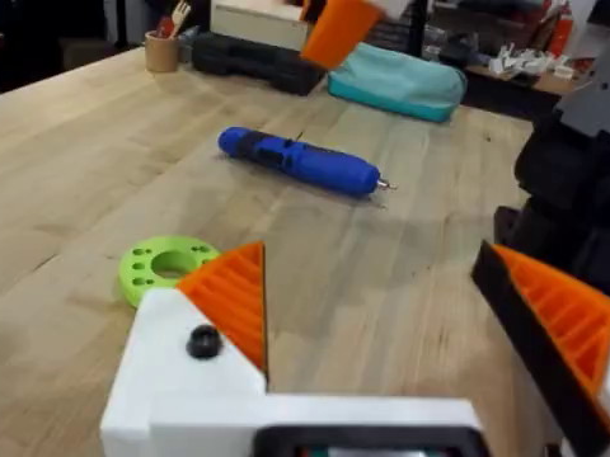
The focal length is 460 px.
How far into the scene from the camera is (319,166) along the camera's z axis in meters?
0.546

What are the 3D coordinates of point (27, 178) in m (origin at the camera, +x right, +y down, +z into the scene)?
(-0.301, -0.055, 0.478)

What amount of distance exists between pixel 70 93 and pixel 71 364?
518 millimetres

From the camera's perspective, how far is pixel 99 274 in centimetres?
38.2

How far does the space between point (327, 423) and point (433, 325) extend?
32.8 centimetres

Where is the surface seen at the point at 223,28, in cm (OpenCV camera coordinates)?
(-15.1, -36.7, 84.3)

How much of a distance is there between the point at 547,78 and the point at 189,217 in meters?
1.372

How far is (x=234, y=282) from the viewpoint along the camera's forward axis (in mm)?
166

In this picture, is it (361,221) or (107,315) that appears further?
(361,221)

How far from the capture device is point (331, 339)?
1.224 ft

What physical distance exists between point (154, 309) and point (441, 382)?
27.7 cm

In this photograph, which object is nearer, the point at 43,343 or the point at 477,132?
the point at 43,343

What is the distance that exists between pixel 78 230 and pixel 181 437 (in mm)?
378

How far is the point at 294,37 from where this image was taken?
824mm

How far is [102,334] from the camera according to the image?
0.333 meters

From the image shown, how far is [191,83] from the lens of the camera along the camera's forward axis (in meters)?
0.795

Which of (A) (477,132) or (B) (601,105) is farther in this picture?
(A) (477,132)

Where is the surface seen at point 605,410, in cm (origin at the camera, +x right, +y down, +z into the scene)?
(8.7, 5.3, 14.3)

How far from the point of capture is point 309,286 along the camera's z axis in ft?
1.376

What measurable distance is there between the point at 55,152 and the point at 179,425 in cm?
52.8

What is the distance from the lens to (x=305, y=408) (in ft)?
0.335

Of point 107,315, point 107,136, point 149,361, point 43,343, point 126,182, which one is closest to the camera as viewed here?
point 149,361

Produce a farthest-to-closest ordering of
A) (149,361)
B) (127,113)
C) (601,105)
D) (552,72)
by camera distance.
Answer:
(552,72), (127,113), (601,105), (149,361)
